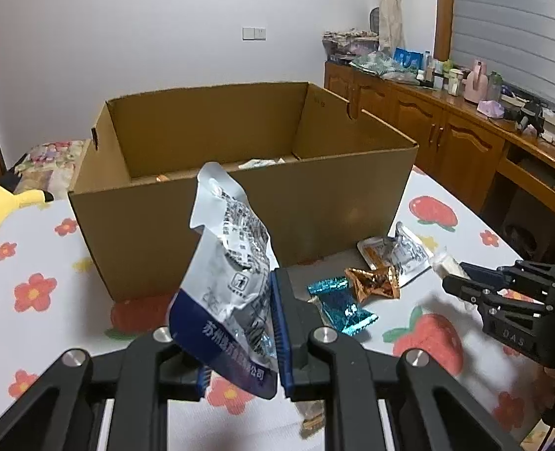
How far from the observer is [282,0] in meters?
1.67

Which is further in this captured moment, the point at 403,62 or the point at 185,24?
the point at 403,62

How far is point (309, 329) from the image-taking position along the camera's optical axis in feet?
0.28

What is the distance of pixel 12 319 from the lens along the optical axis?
0.20 m

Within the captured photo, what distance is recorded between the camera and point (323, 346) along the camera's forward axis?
0.08 meters

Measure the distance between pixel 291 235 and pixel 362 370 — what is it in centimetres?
20.5

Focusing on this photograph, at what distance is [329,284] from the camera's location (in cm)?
27.7

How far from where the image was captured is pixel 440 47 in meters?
1.49

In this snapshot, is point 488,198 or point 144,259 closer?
point 144,259

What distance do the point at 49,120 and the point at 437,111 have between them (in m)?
2.37

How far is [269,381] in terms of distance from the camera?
0.09m

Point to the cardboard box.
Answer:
[250, 187]

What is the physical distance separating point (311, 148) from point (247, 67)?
1.78 meters

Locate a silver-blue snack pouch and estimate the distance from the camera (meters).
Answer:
[235, 275], 0.086 meters

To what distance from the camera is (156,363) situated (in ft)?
0.22

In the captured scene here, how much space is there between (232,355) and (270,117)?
40.9 centimetres

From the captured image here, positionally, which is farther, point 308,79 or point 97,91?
point 308,79

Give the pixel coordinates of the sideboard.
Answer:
(437,118)

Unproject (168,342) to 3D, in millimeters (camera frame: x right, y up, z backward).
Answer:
(-29, -32, -74)

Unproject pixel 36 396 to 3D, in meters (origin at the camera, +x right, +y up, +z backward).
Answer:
(-0.054, -0.042, -0.045)
